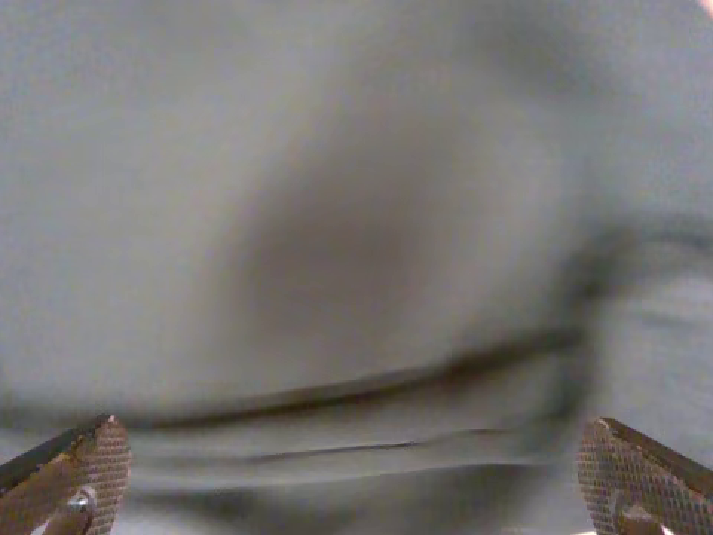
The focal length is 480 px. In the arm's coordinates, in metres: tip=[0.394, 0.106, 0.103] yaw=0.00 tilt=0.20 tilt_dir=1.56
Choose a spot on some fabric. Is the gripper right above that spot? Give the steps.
Fabric: pixel (345, 235)
Spot straight below the gripper: (352, 289)
Gap right in the image ≈ -0.003 m
Gap up in the image ≈ 0.023 m
Image right, in the arm's axes = (cos(yaw), sin(yaw)) = (cos(0.00), sin(0.00)) = (1.000, 0.000)
Image up, in the arm's axes = (-sin(yaw), cos(yaw)) = (0.000, 1.000)
Move = gap right * image right + gap up * image up = -0.003 * (1.000, 0.000) + 0.023 * (0.000, 1.000) = (-0.003, 0.023) m
Target = tip + move = (0.394, 0.106) + (-0.003, 0.023) = (0.391, 0.129) m
Distance to move = sqrt((-0.003)^2 + 0.023^2) = 0.023 m
Lined up (within 0.02 m)? 0.023 >= 0.02, so no
